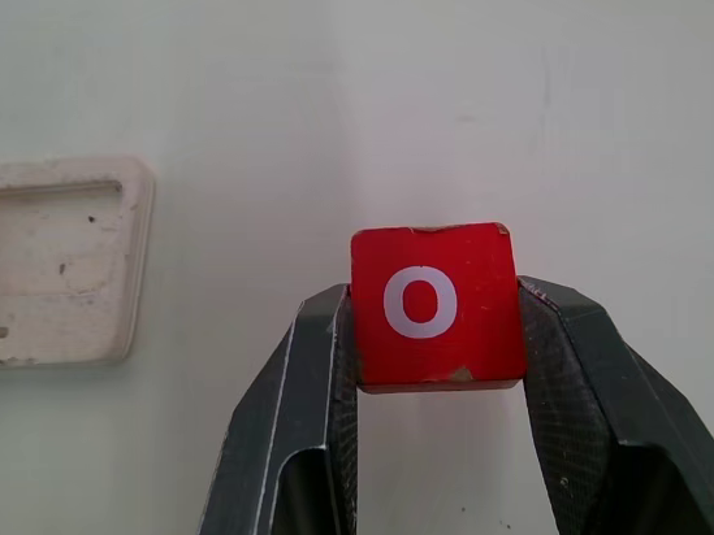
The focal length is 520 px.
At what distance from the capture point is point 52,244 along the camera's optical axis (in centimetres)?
14.3

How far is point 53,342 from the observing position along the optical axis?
0.13 metres

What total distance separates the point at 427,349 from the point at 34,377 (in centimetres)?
10.2

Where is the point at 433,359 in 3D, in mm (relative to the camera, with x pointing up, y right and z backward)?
(-17, 14, -93)

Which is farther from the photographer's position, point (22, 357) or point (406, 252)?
point (22, 357)

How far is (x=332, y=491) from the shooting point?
63mm

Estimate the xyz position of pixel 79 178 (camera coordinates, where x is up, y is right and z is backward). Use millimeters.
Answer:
(25, -79, -147)

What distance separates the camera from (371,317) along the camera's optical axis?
98mm

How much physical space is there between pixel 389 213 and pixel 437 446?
62 mm

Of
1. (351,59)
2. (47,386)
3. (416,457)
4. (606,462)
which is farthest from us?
(351,59)

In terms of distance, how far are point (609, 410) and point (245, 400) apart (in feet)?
0.15

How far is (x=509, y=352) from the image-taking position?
0.09 metres

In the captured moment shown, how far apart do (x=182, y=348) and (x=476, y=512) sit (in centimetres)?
8.0

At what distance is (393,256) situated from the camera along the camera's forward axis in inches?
4.02

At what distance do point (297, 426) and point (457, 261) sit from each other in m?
0.05

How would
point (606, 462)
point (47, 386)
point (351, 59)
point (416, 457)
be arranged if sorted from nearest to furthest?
point (606, 462)
point (416, 457)
point (47, 386)
point (351, 59)

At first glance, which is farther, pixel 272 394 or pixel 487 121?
pixel 487 121

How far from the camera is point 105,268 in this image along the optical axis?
5.45 inches

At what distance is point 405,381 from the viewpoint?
0.09m

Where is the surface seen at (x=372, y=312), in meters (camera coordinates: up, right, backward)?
(-0.009, 0.003, -0.099)

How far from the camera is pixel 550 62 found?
146 mm

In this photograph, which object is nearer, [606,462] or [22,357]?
[606,462]

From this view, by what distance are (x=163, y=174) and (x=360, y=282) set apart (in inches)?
3.12
